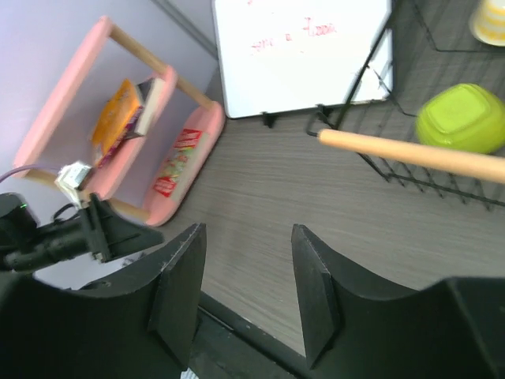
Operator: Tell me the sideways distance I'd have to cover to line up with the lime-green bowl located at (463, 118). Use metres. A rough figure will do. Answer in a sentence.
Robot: The left/right gap between the gripper fingers and the lime-green bowl located at (463, 118) measures 0.26 metres right.
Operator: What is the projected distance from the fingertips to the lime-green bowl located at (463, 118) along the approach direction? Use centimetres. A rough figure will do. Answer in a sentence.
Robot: In the pointing direction, the distance still to close between the jaws and the lime-green bowl located at (463, 118) is 22 centimetres.
